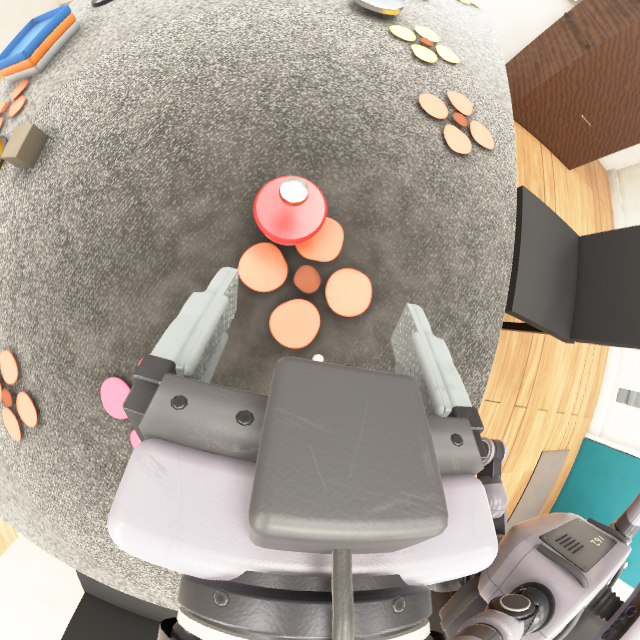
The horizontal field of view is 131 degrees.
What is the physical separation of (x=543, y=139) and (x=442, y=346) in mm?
2328

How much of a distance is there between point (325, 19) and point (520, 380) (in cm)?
174.2

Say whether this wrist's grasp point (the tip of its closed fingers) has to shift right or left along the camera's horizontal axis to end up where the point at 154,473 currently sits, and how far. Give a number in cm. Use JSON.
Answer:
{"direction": "left", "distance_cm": 3.6}

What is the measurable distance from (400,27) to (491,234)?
1.492 feet

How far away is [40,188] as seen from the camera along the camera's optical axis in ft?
0.781

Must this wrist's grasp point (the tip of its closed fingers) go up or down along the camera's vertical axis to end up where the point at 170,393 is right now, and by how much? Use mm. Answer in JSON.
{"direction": "down", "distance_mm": 27}

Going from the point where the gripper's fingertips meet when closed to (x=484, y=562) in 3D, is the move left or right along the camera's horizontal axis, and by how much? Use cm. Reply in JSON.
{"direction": "right", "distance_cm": 4.0}

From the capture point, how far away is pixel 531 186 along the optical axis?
127.3 centimetres

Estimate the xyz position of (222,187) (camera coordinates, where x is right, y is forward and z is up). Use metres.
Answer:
(-0.116, 0.294, 0.157)

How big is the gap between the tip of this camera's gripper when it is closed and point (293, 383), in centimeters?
11.0

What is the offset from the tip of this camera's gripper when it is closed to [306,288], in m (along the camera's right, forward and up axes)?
(-0.015, 0.143, 0.026)

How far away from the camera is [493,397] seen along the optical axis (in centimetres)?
124.7

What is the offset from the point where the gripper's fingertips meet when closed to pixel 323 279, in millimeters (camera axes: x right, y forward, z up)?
(4, 161, 38)

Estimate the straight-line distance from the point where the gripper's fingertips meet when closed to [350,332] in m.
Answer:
0.174

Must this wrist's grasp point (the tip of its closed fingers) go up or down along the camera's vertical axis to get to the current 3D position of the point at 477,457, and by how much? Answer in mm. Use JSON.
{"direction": "down", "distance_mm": 49}

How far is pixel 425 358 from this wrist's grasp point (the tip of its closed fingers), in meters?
0.067

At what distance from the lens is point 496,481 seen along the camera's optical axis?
719 millimetres

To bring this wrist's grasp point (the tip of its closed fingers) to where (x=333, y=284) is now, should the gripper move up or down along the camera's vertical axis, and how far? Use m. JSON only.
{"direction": "up", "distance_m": 0.032}

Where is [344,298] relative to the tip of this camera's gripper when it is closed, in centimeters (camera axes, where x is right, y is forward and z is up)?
(2.7, 15.4, 1.6)

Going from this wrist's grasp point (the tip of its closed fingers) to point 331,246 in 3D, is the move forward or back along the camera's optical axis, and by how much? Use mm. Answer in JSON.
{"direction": "forward", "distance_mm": 150}
